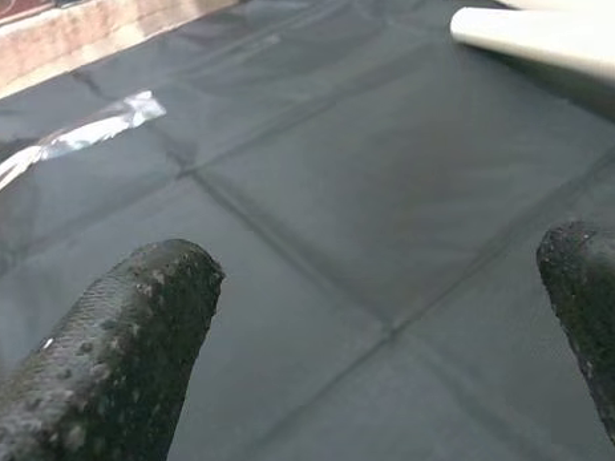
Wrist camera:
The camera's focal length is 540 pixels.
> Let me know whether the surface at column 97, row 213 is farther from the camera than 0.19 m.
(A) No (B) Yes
B
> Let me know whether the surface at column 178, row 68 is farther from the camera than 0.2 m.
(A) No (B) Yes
B
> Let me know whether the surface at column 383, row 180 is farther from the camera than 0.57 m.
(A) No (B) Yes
A
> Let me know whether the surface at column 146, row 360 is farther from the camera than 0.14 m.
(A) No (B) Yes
A
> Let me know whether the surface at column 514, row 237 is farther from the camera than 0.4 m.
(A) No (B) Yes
A
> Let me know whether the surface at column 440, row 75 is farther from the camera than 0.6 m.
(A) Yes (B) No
B
